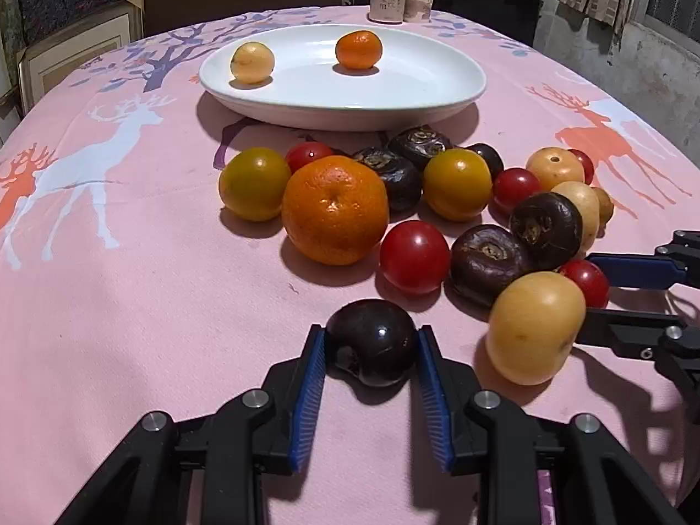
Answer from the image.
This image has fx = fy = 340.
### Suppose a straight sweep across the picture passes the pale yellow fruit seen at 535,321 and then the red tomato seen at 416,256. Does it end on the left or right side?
Left

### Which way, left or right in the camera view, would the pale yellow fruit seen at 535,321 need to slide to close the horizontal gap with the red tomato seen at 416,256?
Left

